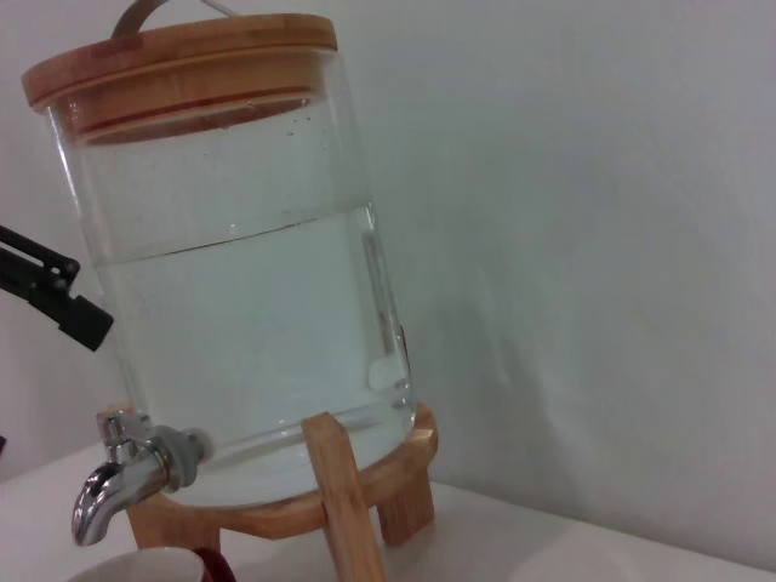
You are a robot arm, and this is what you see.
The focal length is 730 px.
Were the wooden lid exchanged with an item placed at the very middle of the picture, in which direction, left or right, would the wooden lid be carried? right
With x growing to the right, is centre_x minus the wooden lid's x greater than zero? yes
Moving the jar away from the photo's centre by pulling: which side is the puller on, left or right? left
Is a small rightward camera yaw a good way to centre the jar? no
